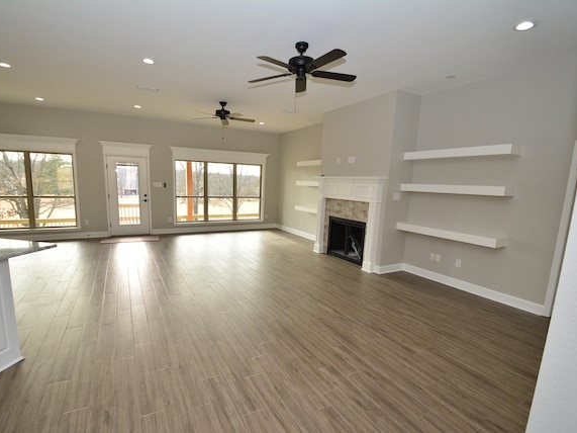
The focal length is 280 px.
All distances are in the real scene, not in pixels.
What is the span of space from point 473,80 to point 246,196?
615 cm

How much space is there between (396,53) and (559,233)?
9.03 feet

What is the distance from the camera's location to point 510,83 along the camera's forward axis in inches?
144

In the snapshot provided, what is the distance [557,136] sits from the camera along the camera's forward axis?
11.0 feet

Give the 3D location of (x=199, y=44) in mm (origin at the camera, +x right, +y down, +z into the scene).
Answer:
(-985, -1894, 3010)

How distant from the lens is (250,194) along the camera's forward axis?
340 inches

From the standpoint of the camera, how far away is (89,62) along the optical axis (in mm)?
3493

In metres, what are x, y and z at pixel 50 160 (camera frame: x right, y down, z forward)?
(-5.48, -1.29, 6.12)

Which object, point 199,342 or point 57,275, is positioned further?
point 57,275

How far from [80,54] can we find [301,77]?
2718mm

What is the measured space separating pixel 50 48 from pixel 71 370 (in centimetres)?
347

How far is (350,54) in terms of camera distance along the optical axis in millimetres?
3233

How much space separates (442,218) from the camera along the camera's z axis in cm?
445

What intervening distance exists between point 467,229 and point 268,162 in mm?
5866

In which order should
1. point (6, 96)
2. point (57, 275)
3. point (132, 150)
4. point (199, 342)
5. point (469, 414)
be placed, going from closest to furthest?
1. point (469, 414)
2. point (199, 342)
3. point (57, 275)
4. point (6, 96)
5. point (132, 150)

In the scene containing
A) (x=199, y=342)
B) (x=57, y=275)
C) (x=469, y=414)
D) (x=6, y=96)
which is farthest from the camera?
(x=6, y=96)

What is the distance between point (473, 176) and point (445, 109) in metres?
1.13

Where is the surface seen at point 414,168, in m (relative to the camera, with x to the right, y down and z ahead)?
(2.12, -0.81, 4.82)

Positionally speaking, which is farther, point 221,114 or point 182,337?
point 221,114

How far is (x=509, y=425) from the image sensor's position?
1891mm

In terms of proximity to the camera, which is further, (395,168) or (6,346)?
(395,168)

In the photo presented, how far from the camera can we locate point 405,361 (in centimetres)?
250

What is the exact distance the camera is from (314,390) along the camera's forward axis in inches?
82.1
